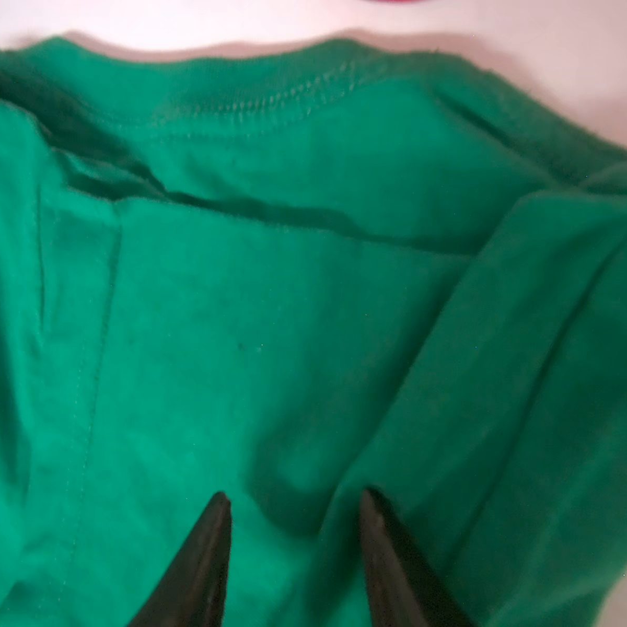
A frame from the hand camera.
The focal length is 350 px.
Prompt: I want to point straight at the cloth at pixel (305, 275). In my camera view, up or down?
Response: up

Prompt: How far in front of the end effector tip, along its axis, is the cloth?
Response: 3.0 cm

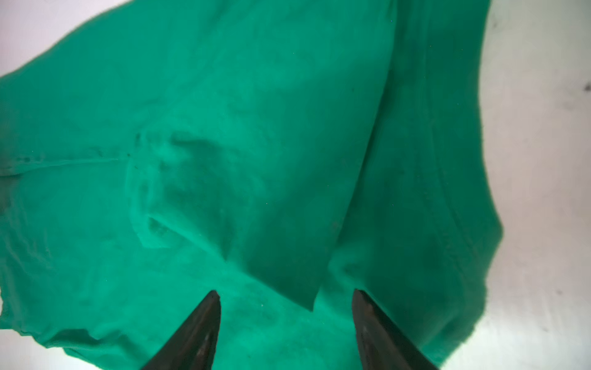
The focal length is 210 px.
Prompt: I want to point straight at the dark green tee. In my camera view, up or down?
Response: up

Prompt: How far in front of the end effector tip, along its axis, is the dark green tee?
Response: 6.6 cm

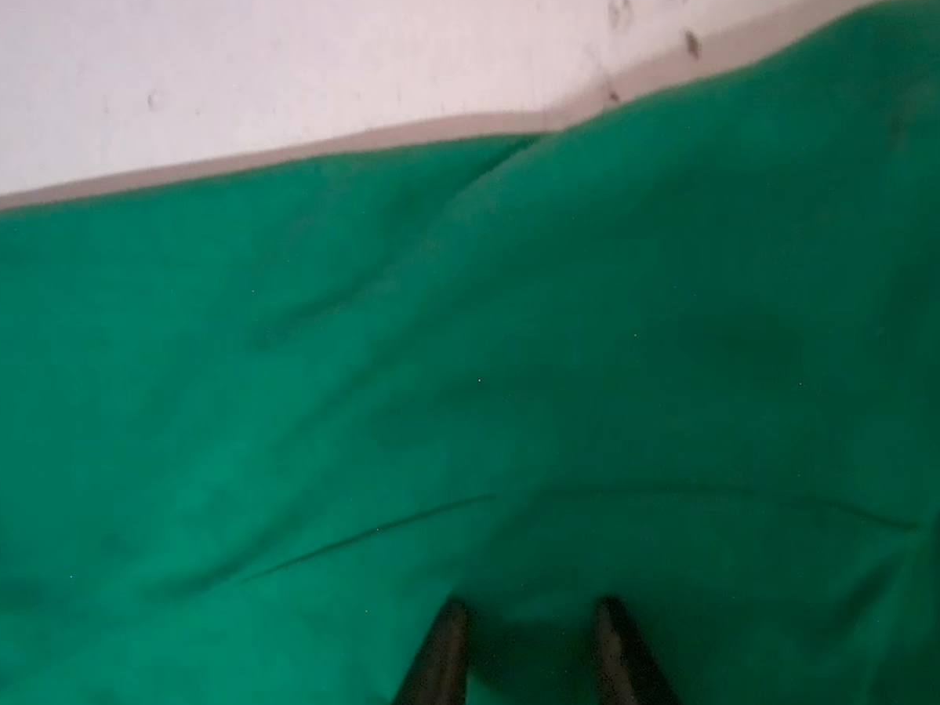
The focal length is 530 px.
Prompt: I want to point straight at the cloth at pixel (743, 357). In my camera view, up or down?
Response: up

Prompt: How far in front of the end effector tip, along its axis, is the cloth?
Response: 1.3 cm

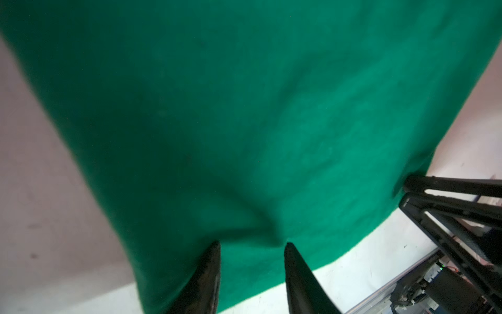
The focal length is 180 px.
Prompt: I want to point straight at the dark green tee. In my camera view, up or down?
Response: up

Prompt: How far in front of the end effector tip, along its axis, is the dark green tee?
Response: 0.5 cm

